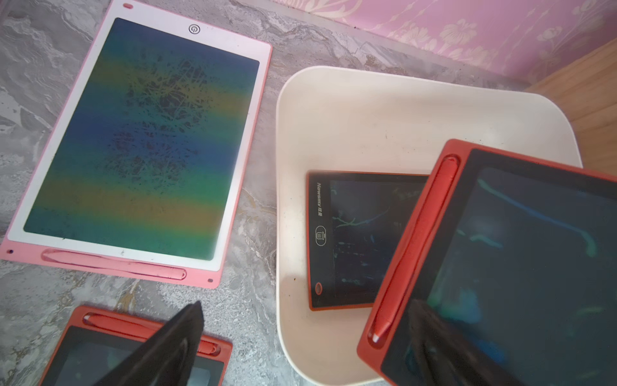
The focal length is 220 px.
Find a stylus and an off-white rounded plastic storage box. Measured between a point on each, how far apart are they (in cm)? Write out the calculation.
Stylus: pixel (448, 168), depth ~ 13.8 cm
Off-white rounded plastic storage box: pixel (361, 121), depth ~ 28.2 cm
Gap in the image plane ~ 7.3 cm
Depth gap = 28.2 - 13.8 = 14.4 cm
Straight-line distance = sqrt(gap in the image plane**2 + depth gap**2) = sqrt(7.3**2 + 14.4**2) = 16.1 cm
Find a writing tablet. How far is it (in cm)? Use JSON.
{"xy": [513, 267], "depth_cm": 11.2}
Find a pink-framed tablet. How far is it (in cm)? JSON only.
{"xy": [127, 208], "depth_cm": 21.6}
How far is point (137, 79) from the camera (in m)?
0.243
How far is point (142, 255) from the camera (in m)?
0.211
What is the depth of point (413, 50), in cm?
34.4
